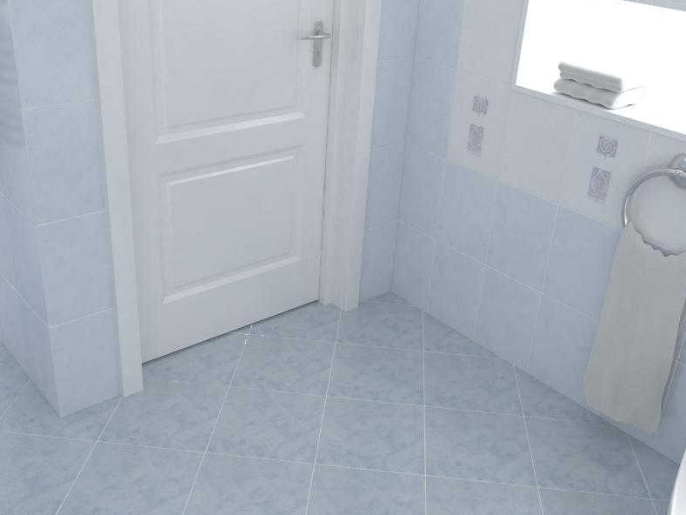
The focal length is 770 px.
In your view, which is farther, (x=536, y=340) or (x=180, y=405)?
(x=536, y=340)

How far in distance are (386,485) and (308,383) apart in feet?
1.77

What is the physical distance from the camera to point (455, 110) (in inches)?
109

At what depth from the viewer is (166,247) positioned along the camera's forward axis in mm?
2607

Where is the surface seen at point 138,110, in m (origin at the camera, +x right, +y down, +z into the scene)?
(-0.62, -0.44, 2.33)

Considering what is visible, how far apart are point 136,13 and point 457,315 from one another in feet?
5.30

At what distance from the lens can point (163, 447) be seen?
7.73 ft

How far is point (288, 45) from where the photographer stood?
2603 millimetres

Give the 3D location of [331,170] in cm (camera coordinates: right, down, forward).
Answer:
(-4, -33, 290)

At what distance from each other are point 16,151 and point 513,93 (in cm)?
154

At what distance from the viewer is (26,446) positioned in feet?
7.62

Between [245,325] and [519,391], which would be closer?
[519,391]

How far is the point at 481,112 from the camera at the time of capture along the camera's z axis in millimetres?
2669

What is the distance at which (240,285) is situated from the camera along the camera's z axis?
288 cm

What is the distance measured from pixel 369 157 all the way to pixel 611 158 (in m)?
0.91

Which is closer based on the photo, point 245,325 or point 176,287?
point 176,287

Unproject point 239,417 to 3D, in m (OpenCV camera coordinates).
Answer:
(-0.33, 0.51, 2.50)

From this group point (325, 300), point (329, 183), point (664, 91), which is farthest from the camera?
point (325, 300)

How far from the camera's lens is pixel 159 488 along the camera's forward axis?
2204mm

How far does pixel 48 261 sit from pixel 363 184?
1.19 meters

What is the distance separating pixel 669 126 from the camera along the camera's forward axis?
86.0 inches

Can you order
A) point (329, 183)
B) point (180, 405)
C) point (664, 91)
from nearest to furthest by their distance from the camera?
1. point (664, 91)
2. point (180, 405)
3. point (329, 183)

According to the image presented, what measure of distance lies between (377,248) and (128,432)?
1.23 m
